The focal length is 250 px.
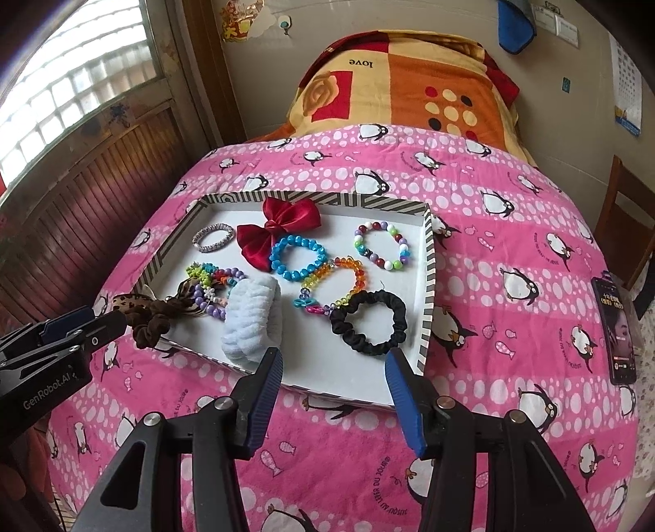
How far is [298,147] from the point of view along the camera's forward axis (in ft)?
1.407

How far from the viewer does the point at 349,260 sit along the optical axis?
26.7cm

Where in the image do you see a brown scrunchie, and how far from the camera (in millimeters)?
(150, 323), 192 millimeters

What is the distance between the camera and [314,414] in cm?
18.8

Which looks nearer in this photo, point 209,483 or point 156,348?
point 209,483

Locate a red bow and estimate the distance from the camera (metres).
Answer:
(274, 231), 0.293 metres

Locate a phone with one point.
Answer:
(616, 327)

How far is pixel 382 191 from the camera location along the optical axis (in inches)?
13.30

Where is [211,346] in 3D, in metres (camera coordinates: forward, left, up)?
(0.232, 0.120, -0.056)

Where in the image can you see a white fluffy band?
(254,317)

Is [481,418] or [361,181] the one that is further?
[361,181]

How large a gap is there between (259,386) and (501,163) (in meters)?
0.488

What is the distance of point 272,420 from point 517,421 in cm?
18.1

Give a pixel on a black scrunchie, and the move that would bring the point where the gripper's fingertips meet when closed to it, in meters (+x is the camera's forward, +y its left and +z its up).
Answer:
[369,323], offset (0.100, -0.035, 0.006)

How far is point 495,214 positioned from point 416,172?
0.449ft

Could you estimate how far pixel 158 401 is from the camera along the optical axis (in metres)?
0.199

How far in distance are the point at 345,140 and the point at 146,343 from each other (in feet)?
1.414

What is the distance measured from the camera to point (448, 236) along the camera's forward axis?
283mm

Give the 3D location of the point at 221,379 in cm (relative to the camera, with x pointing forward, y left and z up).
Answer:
(21.1, 10.1, -8.4)

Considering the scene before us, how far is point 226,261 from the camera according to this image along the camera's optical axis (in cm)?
29.7

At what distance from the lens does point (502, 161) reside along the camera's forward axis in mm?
331

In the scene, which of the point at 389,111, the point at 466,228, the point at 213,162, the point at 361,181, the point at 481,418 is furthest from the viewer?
the point at 213,162
